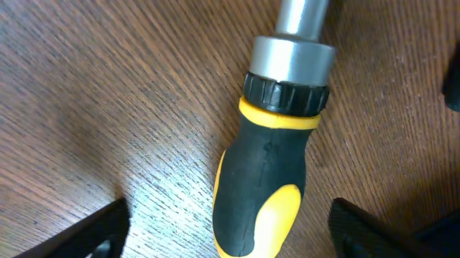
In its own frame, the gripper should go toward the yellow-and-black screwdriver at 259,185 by 1.0 centimeters to the right and 2.7 centimeters up.
